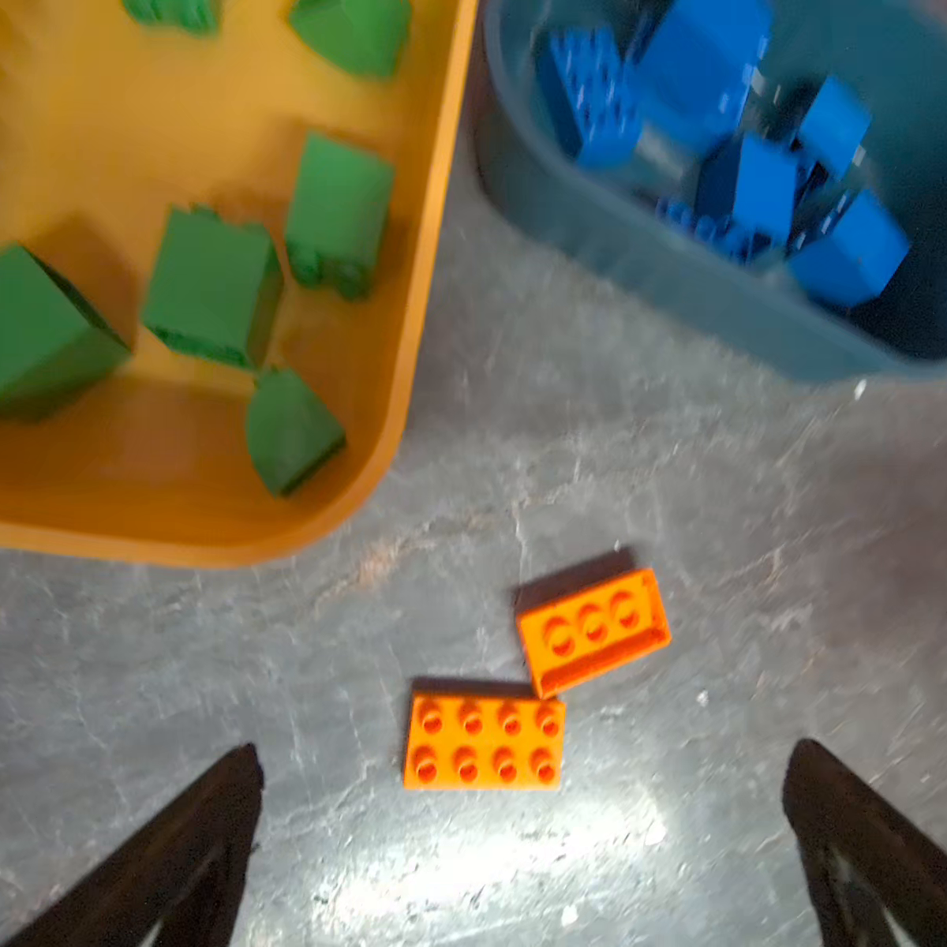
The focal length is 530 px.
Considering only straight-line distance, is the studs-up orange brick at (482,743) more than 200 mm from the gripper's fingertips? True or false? False
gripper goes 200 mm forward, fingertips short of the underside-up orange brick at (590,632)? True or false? False
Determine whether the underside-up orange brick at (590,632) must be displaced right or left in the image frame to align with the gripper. Left
